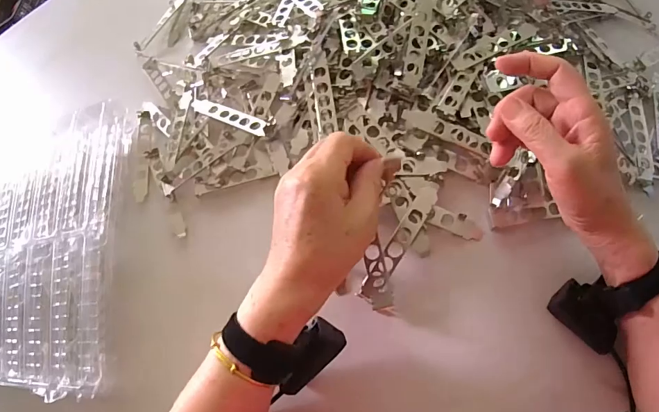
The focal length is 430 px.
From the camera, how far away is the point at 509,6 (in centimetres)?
41.0

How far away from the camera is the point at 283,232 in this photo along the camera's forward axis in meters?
0.305

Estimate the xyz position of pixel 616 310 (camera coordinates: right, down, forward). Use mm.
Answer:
(231, 76, 276)

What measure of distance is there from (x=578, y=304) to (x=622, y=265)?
57mm

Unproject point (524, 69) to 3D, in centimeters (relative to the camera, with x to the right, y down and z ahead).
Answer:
(14.1, -10.3, 27.8)

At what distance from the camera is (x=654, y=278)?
249mm

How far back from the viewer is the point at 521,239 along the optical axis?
370 mm

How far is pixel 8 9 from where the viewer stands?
168.0 centimetres

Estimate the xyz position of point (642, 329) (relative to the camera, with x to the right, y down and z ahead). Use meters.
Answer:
(0.248, 0.088, 0.257)

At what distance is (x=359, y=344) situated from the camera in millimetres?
359

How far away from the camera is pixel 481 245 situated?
37.1 cm

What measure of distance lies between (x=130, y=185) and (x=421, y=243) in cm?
34.0

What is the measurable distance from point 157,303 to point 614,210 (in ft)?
1.430

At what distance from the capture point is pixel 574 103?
26.0 centimetres

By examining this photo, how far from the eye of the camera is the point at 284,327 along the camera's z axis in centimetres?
29.2
